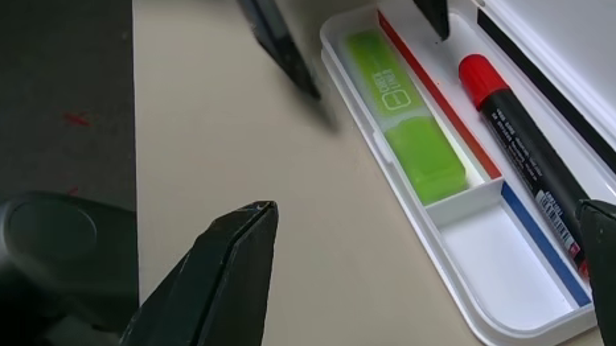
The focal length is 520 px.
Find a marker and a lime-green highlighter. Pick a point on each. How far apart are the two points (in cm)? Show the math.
Marker: at (551, 184), depth ≈ 19.9 cm
Lime-green highlighter: at (419, 144), depth ≈ 21.9 cm
Gap across the image ≈ 5.2 cm
Depth gap = 21.9 - 19.9 = 2.0 cm
Distance = √(gap across the image² + depth gap²) = √(5.2² + 2.0²) = 5.6 cm
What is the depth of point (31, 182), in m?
1.250
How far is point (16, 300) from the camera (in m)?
0.342
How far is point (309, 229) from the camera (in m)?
0.214
